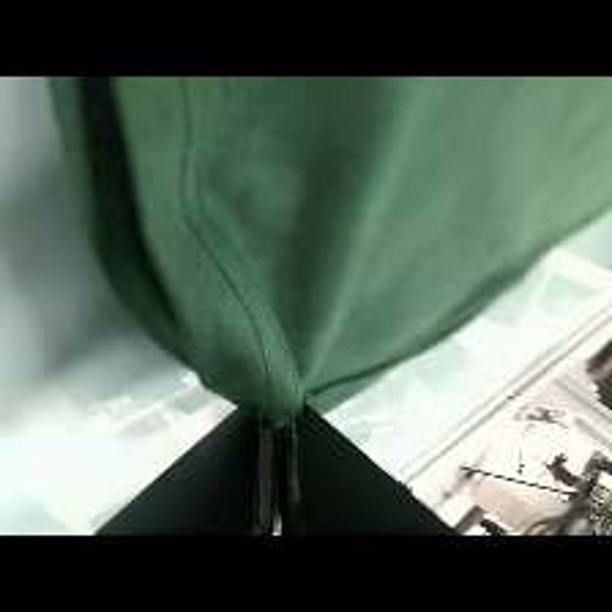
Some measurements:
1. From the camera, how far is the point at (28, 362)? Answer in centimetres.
About 12.7cm
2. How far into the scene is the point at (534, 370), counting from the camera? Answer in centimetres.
About 45.4cm
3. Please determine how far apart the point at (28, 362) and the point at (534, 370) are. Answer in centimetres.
About 39.6cm
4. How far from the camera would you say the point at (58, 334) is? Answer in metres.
About 0.128m
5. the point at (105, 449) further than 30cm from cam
No
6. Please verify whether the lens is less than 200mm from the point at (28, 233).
Yes
